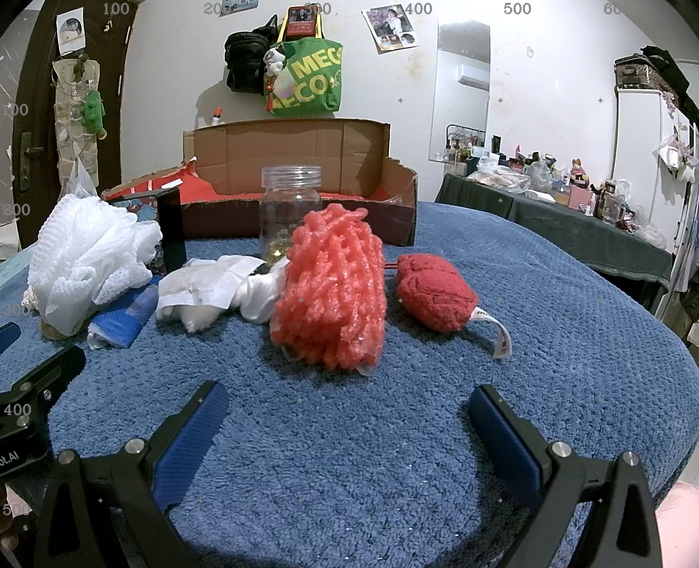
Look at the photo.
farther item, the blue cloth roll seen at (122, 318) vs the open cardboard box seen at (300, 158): open cardboard box
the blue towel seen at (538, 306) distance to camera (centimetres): 18.5
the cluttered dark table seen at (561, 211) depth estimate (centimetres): 77.3
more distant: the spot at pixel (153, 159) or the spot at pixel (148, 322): spot at pixel (153, 159)
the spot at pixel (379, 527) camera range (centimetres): 6.0
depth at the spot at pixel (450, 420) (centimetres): 9.7
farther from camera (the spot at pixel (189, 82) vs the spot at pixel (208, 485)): spot at pixel (189, 82)
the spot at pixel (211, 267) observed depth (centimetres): 14.2
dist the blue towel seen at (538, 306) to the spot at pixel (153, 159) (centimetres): 178.7
